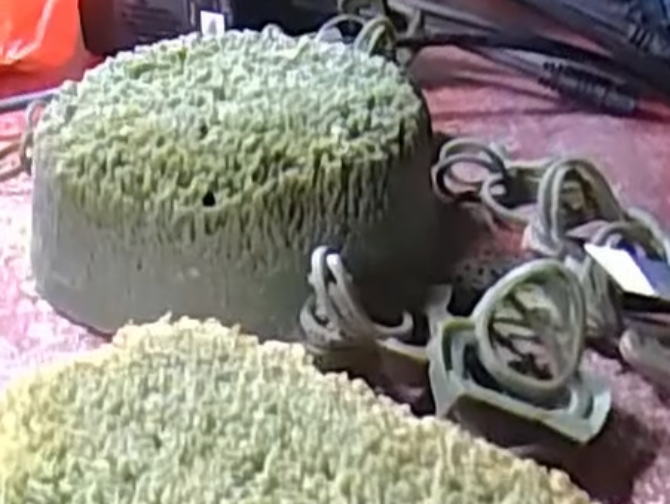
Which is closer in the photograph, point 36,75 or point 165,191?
point 165,191

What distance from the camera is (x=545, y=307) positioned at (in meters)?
0.232

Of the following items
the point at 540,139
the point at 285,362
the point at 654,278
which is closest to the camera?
the point at 285,362

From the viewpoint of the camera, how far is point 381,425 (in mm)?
164

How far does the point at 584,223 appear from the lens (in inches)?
11.47

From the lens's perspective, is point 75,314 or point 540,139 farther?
point 540,139

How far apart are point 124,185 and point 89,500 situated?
0.103m

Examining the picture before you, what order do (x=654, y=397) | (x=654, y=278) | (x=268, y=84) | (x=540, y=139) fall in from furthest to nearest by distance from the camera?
1. (x=540, y=139)
2. (x=268, y=84)
3. (x=654, y=397)
4. (x=654, y=278)

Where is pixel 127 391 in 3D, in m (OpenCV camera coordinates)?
(-0.035, 0.023, 0.171)

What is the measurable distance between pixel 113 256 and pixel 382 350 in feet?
0.221

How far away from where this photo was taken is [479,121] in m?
0.361

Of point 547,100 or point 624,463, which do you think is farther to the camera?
point 547,100

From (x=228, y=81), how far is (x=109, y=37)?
144 mm

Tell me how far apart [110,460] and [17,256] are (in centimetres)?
14.3

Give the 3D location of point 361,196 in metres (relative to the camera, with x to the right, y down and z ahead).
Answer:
(0.006, -0.013, 0.247)

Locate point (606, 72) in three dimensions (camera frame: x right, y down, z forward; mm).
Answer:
(91, -61, 354)

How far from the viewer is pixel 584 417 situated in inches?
8.53

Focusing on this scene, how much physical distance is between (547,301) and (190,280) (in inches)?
3.14

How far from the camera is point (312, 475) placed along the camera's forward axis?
0.156 m

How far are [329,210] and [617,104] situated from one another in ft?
0.518

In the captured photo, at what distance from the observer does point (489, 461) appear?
15.9cm

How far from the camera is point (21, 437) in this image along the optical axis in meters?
0.163

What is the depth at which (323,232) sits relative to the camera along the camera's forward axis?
24.3 cm
